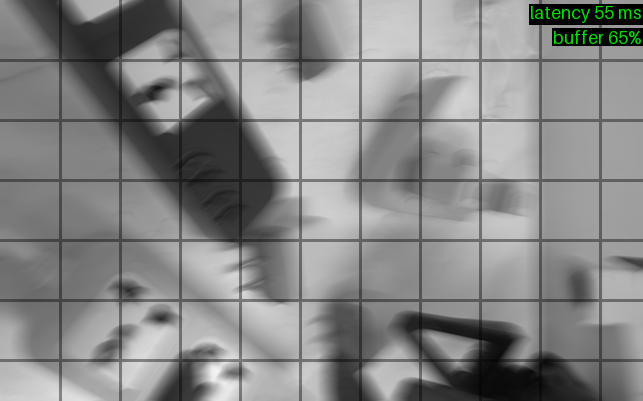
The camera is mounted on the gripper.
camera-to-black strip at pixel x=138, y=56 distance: 12.5cm.
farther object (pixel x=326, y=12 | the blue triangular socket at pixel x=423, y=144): The blue triangular socket at pixel x=423, y=144.
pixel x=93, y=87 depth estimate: 12.3cm.
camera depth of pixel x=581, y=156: 61.6cm.
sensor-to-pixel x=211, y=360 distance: 15.2cm.
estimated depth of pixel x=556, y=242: 63.8cm.
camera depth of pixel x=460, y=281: 40.7cm.
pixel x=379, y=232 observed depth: 29.8cm.
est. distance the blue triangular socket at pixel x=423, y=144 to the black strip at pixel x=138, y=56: 21.4cm.
